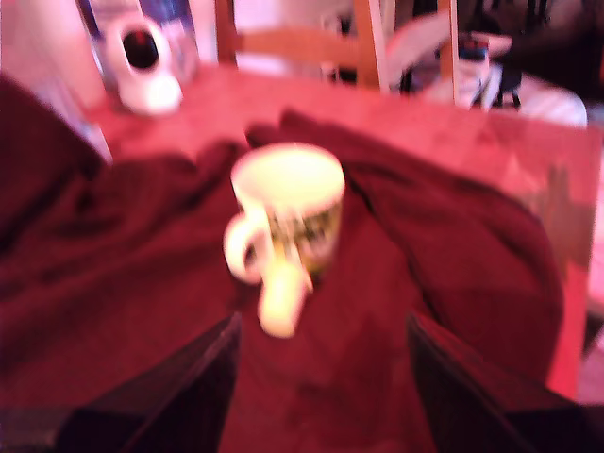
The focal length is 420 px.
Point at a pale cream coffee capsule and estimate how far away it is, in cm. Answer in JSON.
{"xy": [286, 280], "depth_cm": 30.5}
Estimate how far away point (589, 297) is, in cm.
31.9
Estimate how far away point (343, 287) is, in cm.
33.1
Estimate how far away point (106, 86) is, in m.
0.655
